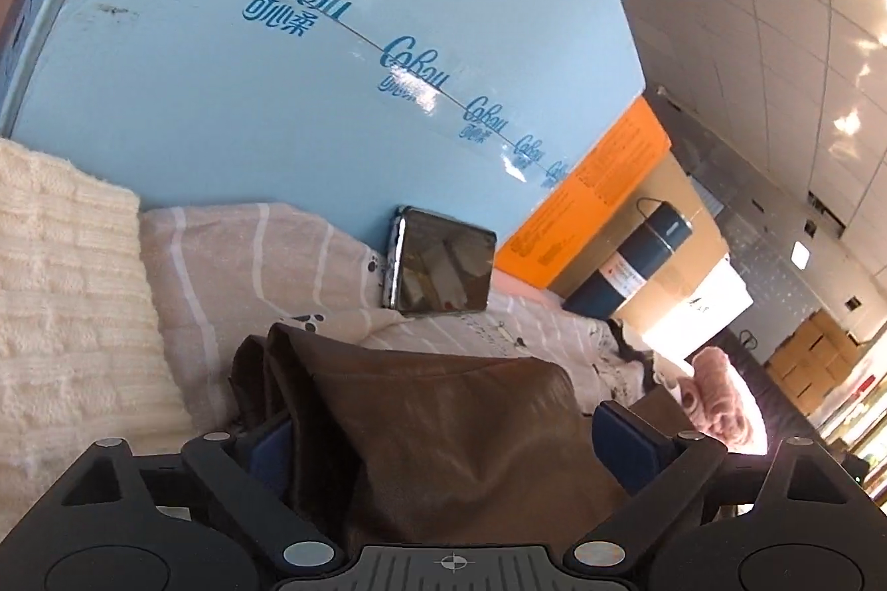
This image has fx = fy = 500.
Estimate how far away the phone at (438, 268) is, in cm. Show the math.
Actual span ≈ 7.0 cm
Endpoints: (432, 313), (446, 217)
Apparent span = √((446 − 432)² + (313 − 217)²) = 97 px
Distance = focal length × actual span ÷ apparent span = 500 × 7.0 ÷ 97 = 36.1 cm
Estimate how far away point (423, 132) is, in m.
0.27
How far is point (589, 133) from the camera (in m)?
0.43
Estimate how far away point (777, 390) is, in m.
1.70
